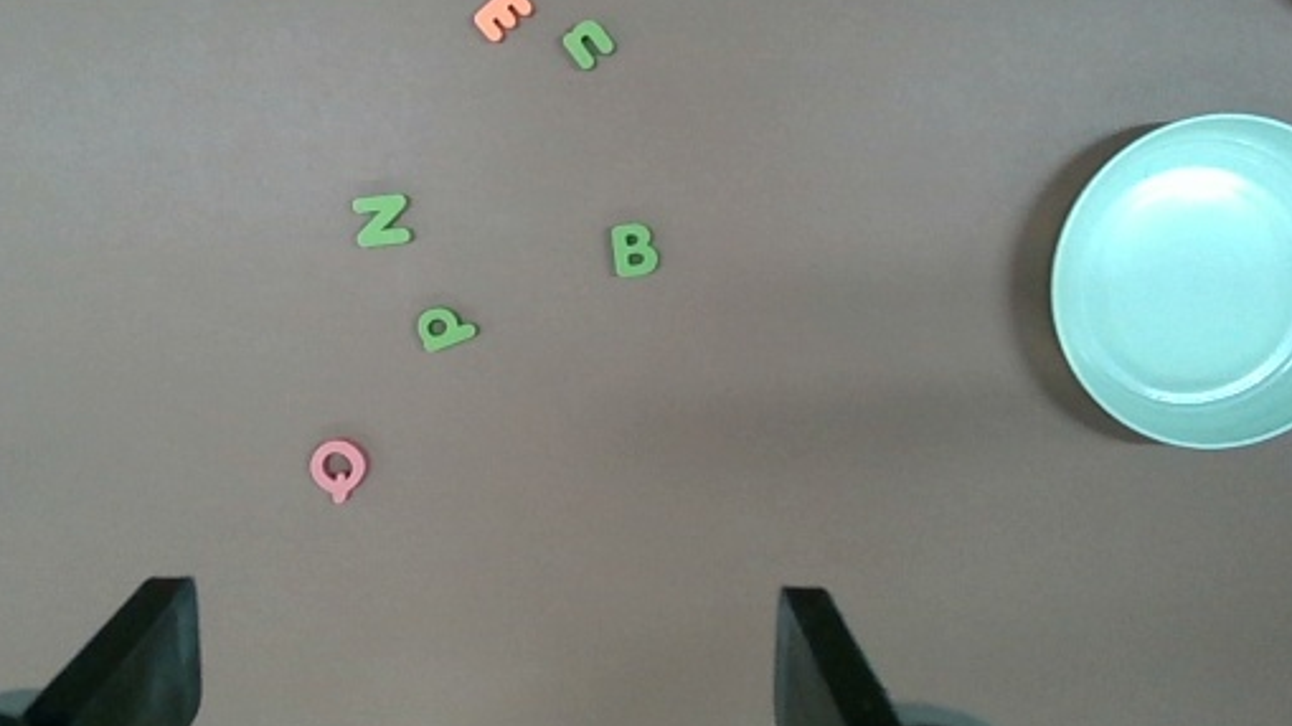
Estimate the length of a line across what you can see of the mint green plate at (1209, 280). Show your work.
Real size ≈ 19.7 cm
Opposite edges: (1203, 118), (1203, 448)
Apparent size = 448 − 118 = 330 px
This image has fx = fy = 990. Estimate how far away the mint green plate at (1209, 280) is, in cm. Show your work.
Depth = focal length × real size / apparent size = 990 × 19.7 / 330 = 59.1 cm
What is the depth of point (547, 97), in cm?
59.0
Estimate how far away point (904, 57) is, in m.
0.589
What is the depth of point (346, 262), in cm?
59.7
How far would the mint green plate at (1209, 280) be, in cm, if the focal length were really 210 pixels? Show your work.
Depth = focal length × real size / apparent size = 210 × 19.7 / 330 = 12.5 cm
